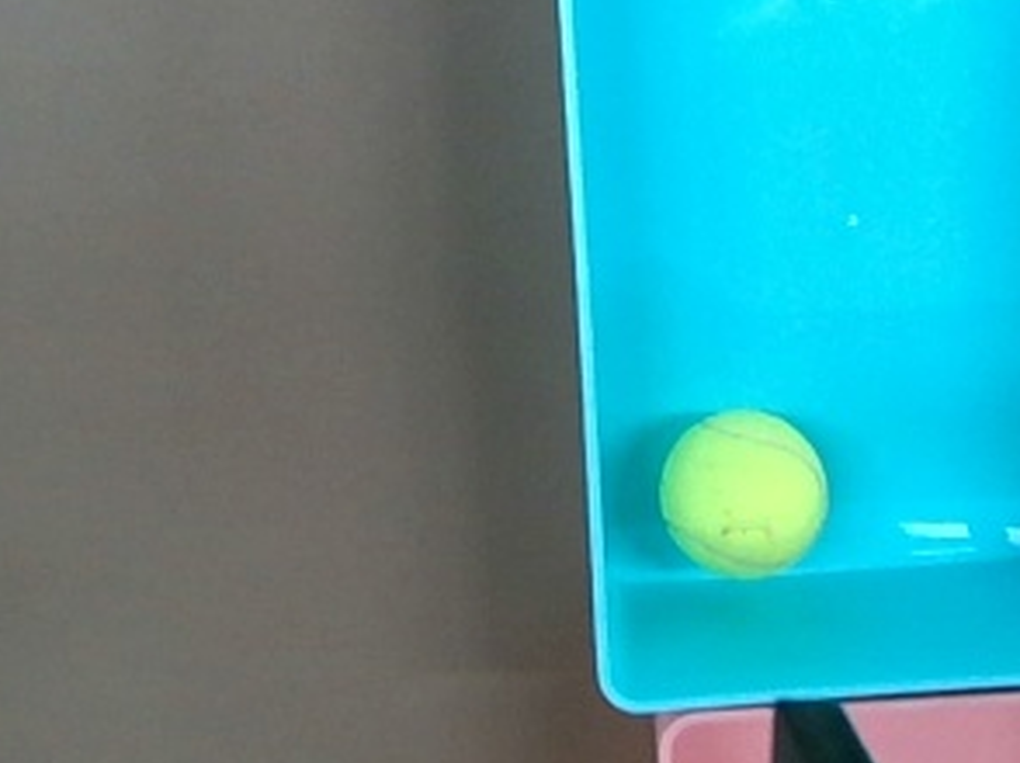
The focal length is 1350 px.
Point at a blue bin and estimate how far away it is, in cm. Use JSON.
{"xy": [910, 43], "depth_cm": 55.6}
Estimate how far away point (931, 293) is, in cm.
56.6
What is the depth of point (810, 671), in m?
0.492
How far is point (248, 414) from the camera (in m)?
0.572
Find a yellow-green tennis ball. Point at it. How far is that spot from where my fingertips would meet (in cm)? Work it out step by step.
Where the fingertips would meet: at (388, 730), depth ≈ 16.4 cm
Yellow-green tennis ball: at (740, 476), depth ≈ 51.4 cm
Forward = object depth - fingertip depth = 51.4 - 16.4 = 35.0 cm
Right of the fingertips ≈ 11.2 cm
Down from the fingertips ≈ 3.0 cm
Total distance = sqrt(forward^2 + right^2 + down^2) = sqrt(35.0^2 + 11.2^2 + 3.0^2) = 36.9 cm
